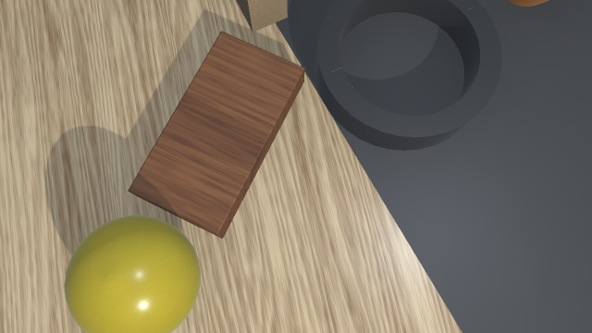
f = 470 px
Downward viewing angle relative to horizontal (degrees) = 76
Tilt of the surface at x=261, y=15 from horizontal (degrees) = 90
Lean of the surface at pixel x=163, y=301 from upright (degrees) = 42
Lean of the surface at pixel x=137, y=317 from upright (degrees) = 53
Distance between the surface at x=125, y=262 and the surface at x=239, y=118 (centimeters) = 9
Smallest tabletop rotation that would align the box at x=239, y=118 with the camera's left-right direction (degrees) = 64
